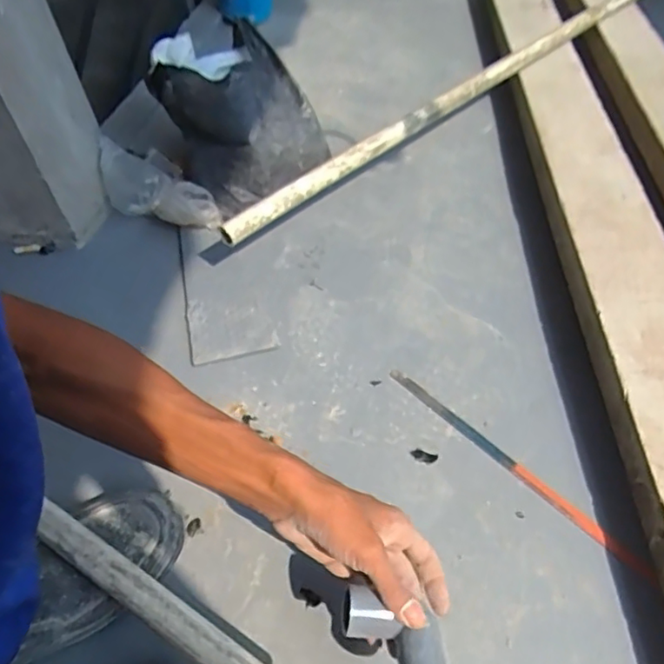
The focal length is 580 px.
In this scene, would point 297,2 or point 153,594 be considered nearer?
point 153,594

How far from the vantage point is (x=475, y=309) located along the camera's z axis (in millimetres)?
677

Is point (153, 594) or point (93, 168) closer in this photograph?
point (153, 594)

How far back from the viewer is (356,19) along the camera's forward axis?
1.07 metres

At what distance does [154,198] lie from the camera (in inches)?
30.50

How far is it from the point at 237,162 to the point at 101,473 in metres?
0.42

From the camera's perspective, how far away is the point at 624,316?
0.57 metres

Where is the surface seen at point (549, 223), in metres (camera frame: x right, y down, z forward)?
(0.274, -0.136, 0.732)

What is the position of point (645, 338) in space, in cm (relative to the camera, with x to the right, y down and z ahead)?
(30.1, 0.6, 55.8)

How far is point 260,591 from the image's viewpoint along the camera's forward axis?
1.618ft

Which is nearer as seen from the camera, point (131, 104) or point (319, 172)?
point (319, 172)

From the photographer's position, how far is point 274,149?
754 mm

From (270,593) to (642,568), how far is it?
0.31m

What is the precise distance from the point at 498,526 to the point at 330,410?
19.4cm

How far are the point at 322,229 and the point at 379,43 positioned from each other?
0.48 m

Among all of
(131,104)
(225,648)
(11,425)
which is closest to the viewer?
(11,425)

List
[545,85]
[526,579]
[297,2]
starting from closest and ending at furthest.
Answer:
[526,579] → [545,85] → [297,2]

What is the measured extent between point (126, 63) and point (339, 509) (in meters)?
1.38

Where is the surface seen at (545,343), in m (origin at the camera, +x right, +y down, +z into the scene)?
(0.238, 0.013, 0.648)

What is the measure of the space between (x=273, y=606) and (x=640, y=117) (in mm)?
742

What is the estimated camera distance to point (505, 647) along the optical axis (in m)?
0.46

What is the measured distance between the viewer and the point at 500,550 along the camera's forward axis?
502mm

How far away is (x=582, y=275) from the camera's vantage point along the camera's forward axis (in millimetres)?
620
